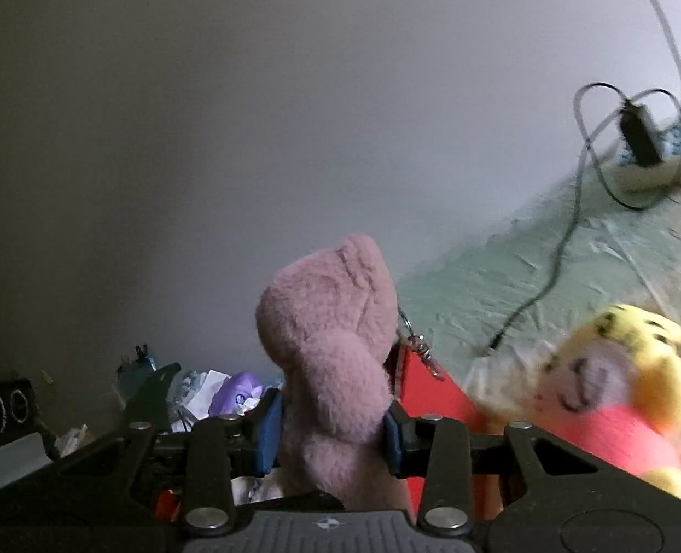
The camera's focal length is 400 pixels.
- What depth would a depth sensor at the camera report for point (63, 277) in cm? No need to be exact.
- 97 centimetres.
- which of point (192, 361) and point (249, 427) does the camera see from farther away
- Point (192, 361) is further.
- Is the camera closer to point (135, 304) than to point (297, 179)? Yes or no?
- no
